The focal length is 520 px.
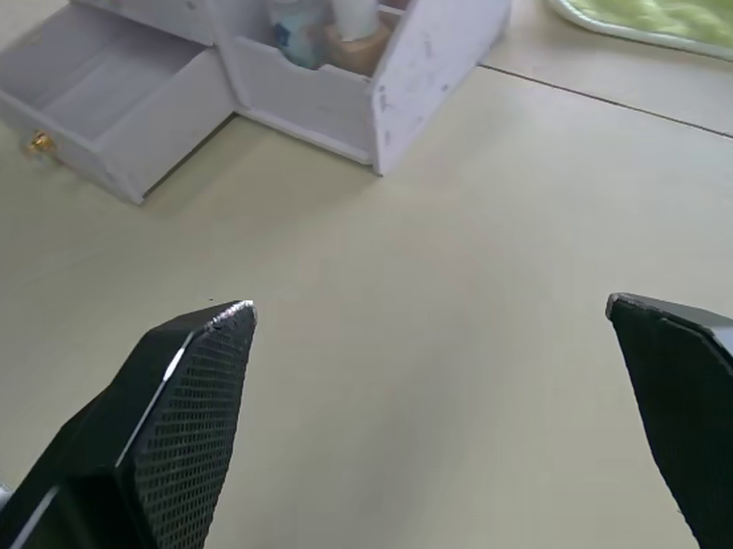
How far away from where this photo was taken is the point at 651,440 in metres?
0.086

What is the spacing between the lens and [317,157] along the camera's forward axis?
0.347 meters

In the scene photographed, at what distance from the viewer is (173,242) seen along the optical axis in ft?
1.050

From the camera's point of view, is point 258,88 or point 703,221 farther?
point 258,88

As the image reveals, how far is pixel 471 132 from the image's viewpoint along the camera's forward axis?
1.124 feet

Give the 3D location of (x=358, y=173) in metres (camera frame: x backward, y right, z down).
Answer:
(-0.334, -0.005, -0.065)

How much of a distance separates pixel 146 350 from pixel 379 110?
24.9 centimetres

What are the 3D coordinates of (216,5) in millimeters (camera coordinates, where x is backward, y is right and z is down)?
(-312, -90, -161)

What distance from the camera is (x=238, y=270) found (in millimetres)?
301

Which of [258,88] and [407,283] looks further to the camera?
[258,88]

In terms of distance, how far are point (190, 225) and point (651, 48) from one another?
0.347 meters

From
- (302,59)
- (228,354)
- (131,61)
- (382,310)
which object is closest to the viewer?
(228,354)

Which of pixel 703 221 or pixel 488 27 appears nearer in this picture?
pixel 703 221

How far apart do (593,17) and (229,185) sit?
0.967 ft

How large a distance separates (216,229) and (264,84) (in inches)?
3.90

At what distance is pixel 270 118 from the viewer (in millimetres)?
353

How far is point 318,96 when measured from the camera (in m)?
0.311

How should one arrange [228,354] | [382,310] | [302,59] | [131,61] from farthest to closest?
[131,61] > [302,59] > [382,310] > [228,354]

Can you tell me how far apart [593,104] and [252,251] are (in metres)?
0.246

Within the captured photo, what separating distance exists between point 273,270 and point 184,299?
2.04 inches

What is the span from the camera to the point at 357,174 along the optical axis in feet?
1.095

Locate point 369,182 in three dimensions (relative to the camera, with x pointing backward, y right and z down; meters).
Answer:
(-0.328, 0.002, -0.058)

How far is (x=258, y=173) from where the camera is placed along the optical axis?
346mm
